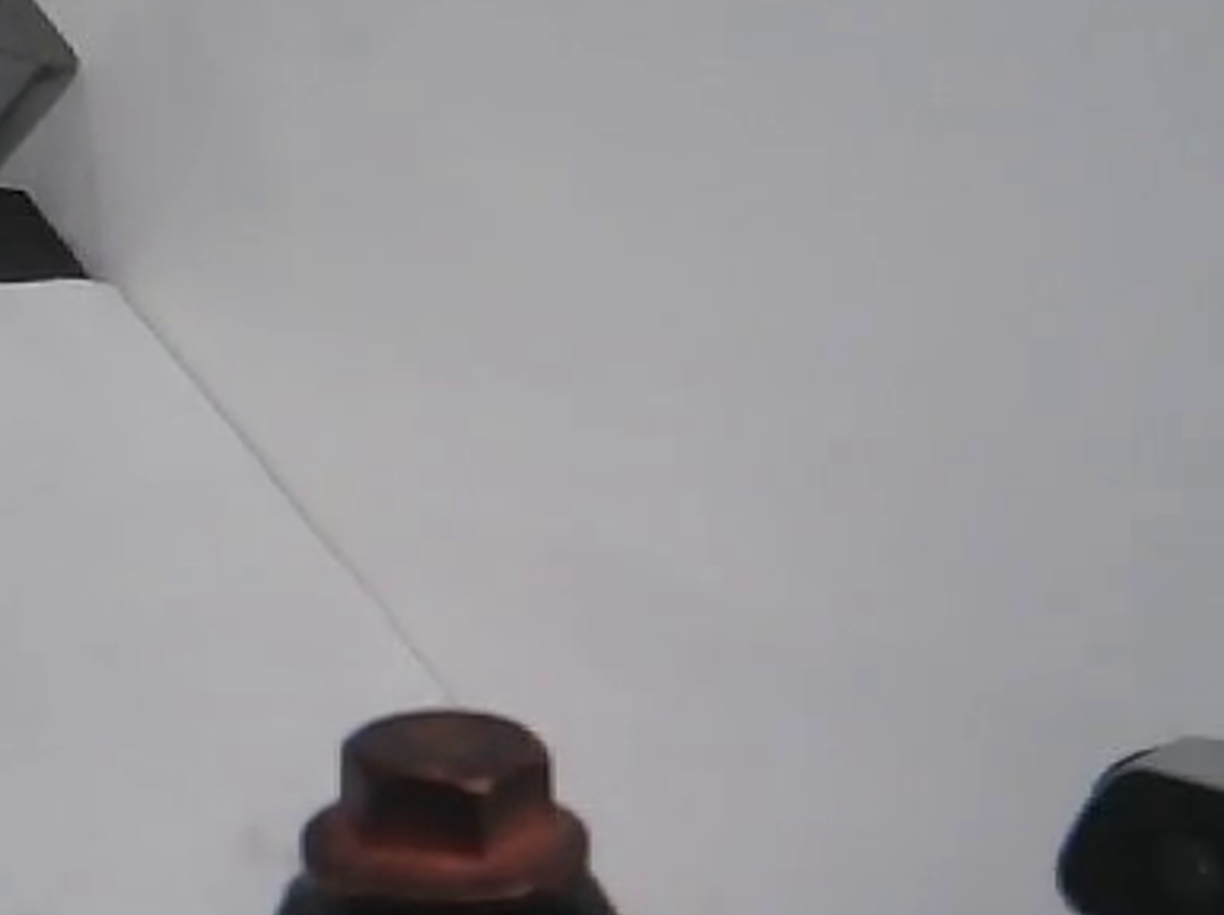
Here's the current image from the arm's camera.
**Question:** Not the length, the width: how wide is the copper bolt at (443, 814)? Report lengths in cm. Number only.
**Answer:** 1.6

